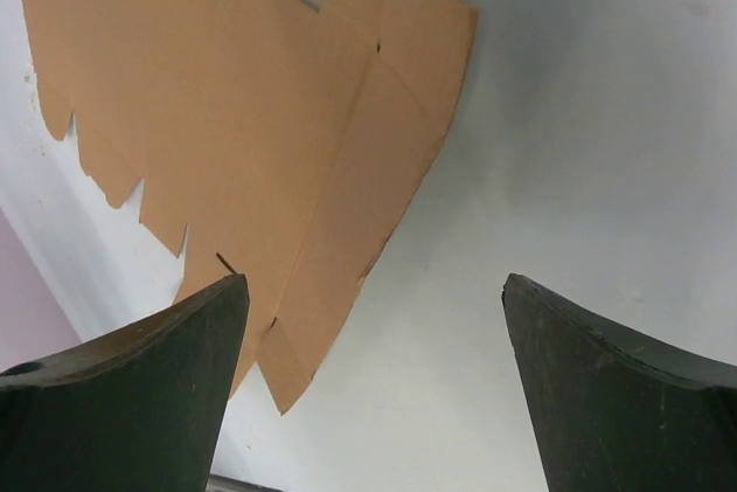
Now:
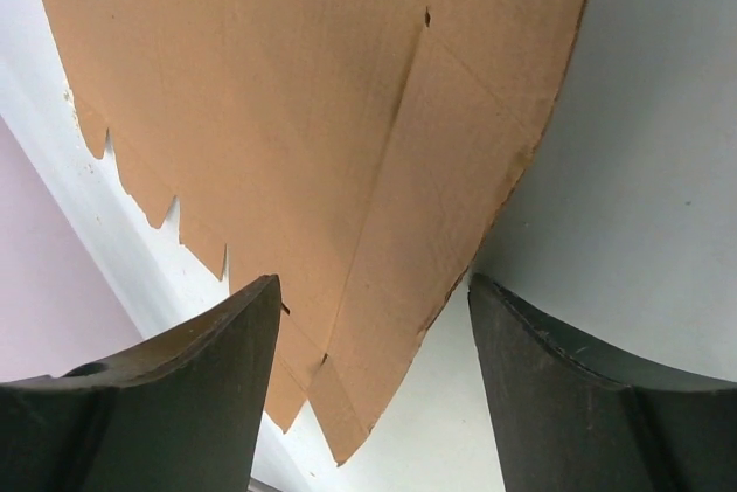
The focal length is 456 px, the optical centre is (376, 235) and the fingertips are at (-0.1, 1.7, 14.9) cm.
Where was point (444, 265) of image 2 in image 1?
[381, 225]
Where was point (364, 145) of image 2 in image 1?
[325, 136]
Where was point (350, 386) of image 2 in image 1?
[297, 340]
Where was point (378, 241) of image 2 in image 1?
[333, 213]
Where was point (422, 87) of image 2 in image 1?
[371, 94]
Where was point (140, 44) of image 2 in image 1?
[128, 41]
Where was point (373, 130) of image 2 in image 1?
[333, 124]
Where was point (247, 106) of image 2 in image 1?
[228, 102]
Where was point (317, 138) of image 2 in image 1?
[289, 131]
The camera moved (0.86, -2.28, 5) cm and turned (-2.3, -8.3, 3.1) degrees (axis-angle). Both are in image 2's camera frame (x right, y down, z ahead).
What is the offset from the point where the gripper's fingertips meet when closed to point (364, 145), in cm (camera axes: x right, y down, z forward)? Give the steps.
Same point in image 1: (325, 136)
Lens distortion: small
With the camera's turn undone = (325, 136) rotated by (2.3, 8.3, -3.1) degrees = (385, 118)
Parallax in y = 118 - 145 = -27 px
Pixels from centre = 118 - 235 = -117 px
Depth = (focal length * move down - pixels from centre * move ahead) / parallax = (456 * (-2.28) - (-117) * 5) / (-27) = (-1039.68 - (-585)) / (-27) = -454.68 / (-27) = 16.8 cm
Right of the camera = (x - centre x) * depth / focal length = (364 - 376) * 16.8 / 456 = -0.4 cm
Down from the camera = (y - centre y) * depth / focal length = (145 - 235) * 16.8 / 456 = -3.3 cm
Offset = (right, down, depth) - fingertips = (-0.4, -3.3, 16.8) - (-0.1, 1.7, 14.9) = (-0.3, -5.0, 1.9) cm
Would the fingertips close on that exact spot? no
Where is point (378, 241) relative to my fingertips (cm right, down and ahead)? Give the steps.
Same point in image 1: (333, 213)
Lens distortion: small
With the camera's turn undone = (333, 213) rotated by (2.3, 8.3, -3.1) degrees = (398, 195)
Parallax in y = 195 - 241 = -46 px
Pixels from centre = 195 - 235 = -40 px
Depth = (focal length * move down - pixels from centre * move ahead) / parallax = (456 * (-2.28) - (-40) * 5) / (-46) = (-1039.68 - (-200)) / (-46) = -839.68 / (-46) = 18.3 cm
Right of the camera = (x - centre x) * depth / focal length = (378 - 376) * 18.3 / 456 = 0.1 cm
Down from the camera = (y - centre y) * depth / focal length = (241 - 235) * 18.3 / 456 = 0.2 cm
Offset = (right, down, depth) - fingertips = (0.1, 0.2, 18.3) - (-0.1, 1.7, 14.9) = (0.2, -1.5, 3.4) cm
Would the fingertips close on that exact spot? no
